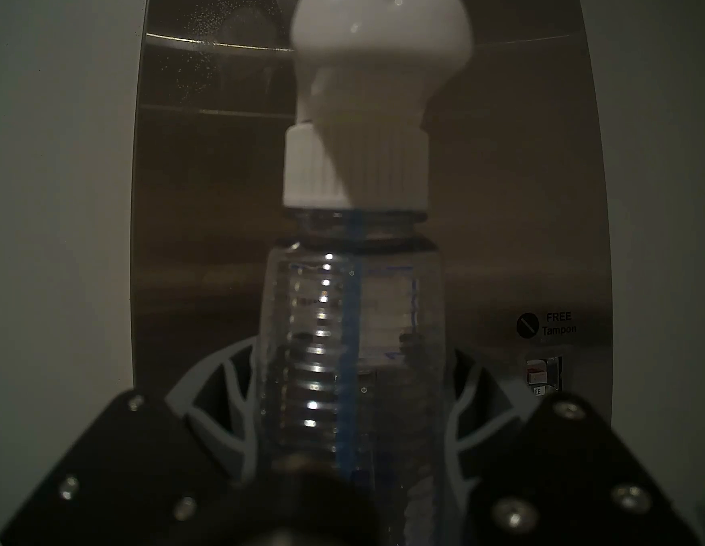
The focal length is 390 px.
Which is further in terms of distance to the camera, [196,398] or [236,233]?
[236,233]

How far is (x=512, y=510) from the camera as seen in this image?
5.9 cm

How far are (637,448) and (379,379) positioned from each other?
0.378m

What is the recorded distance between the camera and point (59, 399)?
20.3 cm

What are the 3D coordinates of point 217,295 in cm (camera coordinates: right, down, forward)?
(-7.4, 1.3, 21.4)

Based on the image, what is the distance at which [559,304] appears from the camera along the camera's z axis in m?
0.248

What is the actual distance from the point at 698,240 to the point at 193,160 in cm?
45.3

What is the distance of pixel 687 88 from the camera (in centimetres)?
33.5

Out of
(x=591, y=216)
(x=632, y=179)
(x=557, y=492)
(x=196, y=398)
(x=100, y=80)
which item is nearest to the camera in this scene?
(x=557, y=492)

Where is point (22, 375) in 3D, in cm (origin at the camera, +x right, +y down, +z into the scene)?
(-18.8, 6.2, 20.0)

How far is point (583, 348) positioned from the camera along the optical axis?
0.252 m

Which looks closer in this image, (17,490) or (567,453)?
(567,453)

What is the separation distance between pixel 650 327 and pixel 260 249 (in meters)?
0.346

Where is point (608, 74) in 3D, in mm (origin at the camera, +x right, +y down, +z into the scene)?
(238, -178, 315)

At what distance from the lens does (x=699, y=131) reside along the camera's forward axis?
0.338 meters

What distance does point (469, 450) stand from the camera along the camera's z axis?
80mm

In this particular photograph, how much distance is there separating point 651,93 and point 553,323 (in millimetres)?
272

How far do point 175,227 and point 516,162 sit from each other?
0.210 m

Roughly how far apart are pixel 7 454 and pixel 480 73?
14.88 inches

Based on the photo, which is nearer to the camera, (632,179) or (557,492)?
(557,492)

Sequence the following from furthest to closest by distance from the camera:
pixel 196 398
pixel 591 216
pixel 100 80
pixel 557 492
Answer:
pixel 591 216, pixel 100 80, pixel 196 398, pixel 557 492

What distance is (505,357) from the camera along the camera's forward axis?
0.798 ft

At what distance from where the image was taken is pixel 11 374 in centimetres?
19.8
